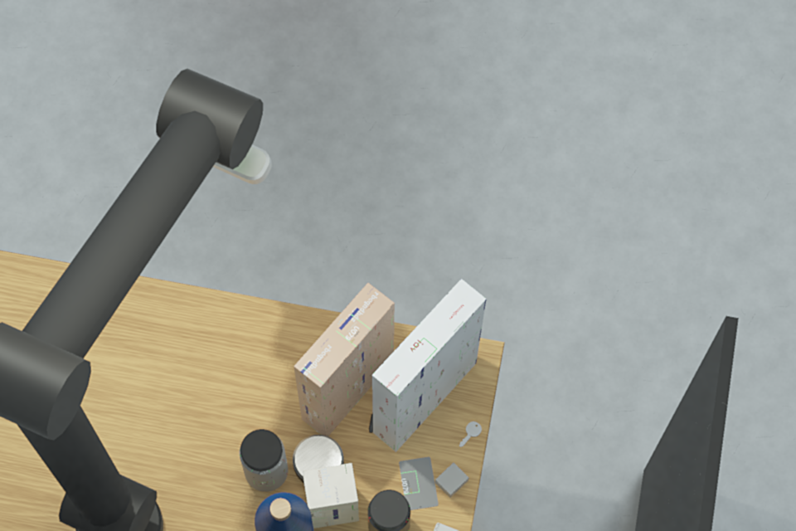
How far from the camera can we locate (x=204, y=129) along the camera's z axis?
2.43 meters

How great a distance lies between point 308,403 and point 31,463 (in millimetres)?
492

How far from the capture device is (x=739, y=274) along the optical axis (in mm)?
3787

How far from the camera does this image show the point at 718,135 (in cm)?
390.9

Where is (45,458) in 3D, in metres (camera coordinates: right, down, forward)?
(-0.475, 0.259, 2.356)

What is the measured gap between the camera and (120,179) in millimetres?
3857

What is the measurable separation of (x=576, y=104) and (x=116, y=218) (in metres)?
1.84

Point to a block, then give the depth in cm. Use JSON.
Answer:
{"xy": [451, 479], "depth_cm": 291.9}

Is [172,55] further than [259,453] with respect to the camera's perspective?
Yes

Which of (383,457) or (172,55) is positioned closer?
(383,457)

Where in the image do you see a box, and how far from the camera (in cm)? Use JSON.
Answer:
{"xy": [345, 360], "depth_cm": 272.0}

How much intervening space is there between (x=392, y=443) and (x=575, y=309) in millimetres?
939

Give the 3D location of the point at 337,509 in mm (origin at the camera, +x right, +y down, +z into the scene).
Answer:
(-98, 391, 2811)

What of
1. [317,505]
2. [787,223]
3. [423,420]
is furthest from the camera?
[787,223]

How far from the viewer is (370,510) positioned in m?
2.80

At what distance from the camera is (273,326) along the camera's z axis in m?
3.04

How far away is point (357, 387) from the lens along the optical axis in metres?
2.91

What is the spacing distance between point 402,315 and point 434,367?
3.281 ft

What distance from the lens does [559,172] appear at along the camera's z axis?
12.706 ft
